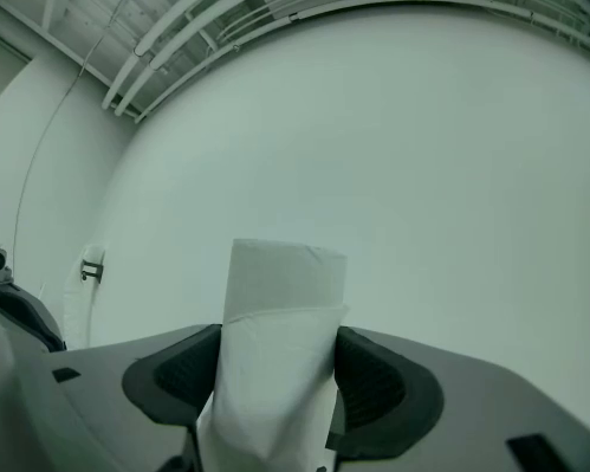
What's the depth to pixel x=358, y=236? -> 250 mm
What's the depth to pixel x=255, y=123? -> 433 mm
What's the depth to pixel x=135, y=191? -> 679 mm
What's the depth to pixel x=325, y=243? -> 264 mm
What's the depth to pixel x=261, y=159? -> 374 mm
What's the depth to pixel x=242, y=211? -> 344 mm
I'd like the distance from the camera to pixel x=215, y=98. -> 639 mm
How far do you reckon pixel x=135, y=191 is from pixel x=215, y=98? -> 592 mm
